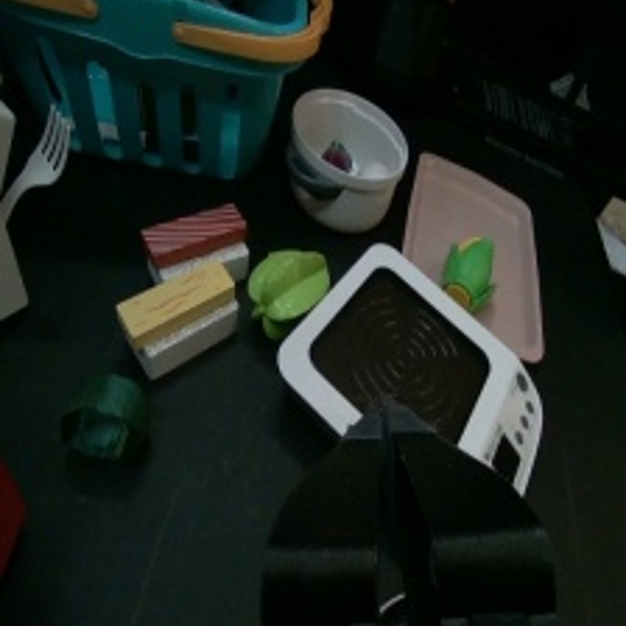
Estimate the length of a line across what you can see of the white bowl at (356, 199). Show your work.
Real span ≈ 13.1 cm
Edges: (338, 230), (355, 97)
Apparent span = √((355 - 338)² + (230 - 97)²) = 134 px
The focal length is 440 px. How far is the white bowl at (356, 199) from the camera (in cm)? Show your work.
Distance = focal length × real span / apparent span = 440 × 13.1 / 134 = 43.0 cm
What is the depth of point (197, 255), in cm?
34.0
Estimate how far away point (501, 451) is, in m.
0.32
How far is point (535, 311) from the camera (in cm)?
46.0
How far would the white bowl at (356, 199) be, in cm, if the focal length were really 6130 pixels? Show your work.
Distance = focal length × real span / apparent span = 6130 × 13.1 / 134 = 599.3 cm
